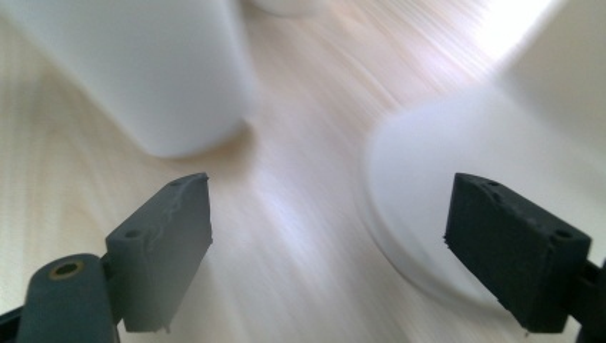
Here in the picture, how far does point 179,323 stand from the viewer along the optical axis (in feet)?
0.332

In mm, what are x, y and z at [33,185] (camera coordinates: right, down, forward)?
(-108, 6, 124)

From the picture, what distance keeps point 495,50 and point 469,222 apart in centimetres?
18.3

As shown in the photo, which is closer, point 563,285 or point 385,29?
point 563,285

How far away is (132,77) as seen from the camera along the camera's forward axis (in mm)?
103

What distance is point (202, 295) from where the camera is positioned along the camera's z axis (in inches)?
4.22

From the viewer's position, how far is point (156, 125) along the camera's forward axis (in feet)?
0.404

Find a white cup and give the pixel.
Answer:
(150, 70)

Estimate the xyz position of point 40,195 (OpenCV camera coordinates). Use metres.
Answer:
(-0.103, 0.009, 0.122)

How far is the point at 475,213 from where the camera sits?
78 millimetres

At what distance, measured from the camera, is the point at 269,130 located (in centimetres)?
15.3

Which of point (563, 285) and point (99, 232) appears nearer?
point (563, 285)

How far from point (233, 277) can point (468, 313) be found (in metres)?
0.085

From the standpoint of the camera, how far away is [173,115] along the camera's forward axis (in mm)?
122

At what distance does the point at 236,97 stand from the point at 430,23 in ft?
0.544

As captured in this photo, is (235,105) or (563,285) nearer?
(563,285)

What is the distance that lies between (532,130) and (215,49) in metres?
0.153

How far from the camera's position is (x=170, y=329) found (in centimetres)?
10.0
